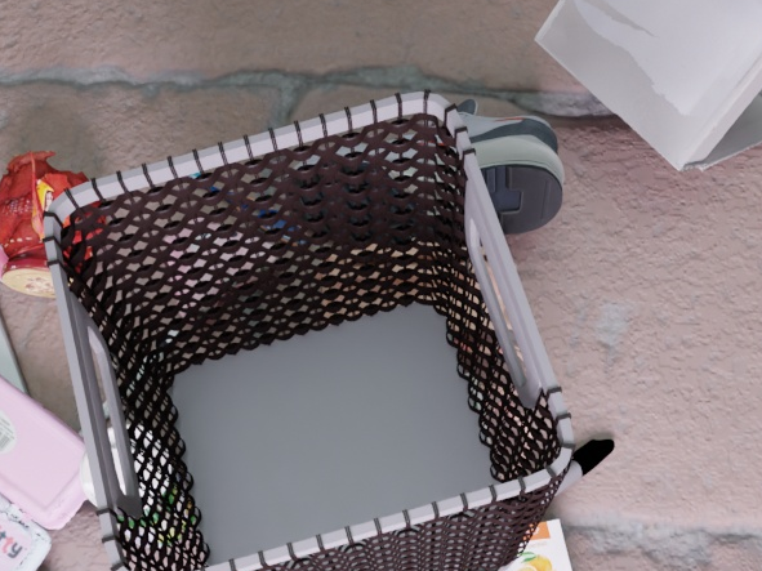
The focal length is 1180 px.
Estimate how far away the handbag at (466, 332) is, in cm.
96.7
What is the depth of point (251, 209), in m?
1.024
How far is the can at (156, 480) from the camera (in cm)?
90.2
